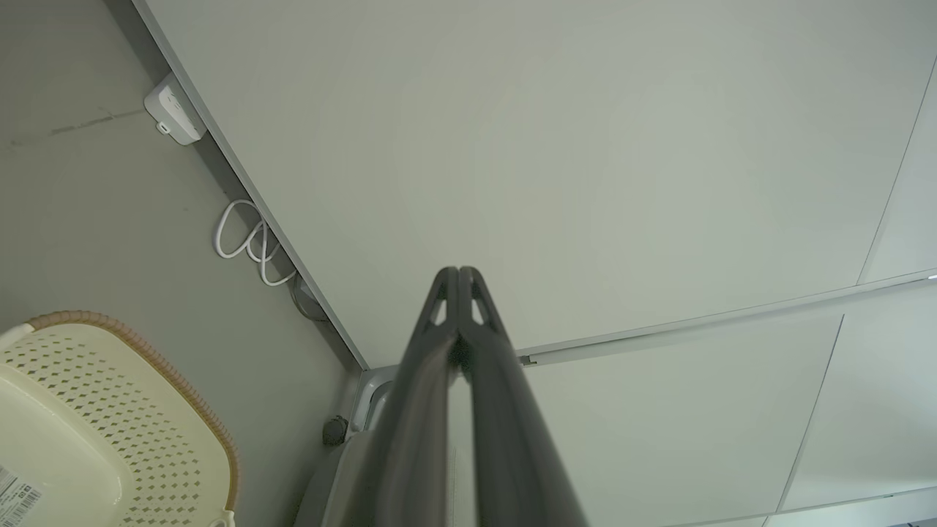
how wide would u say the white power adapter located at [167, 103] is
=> 6.2 centimeters.
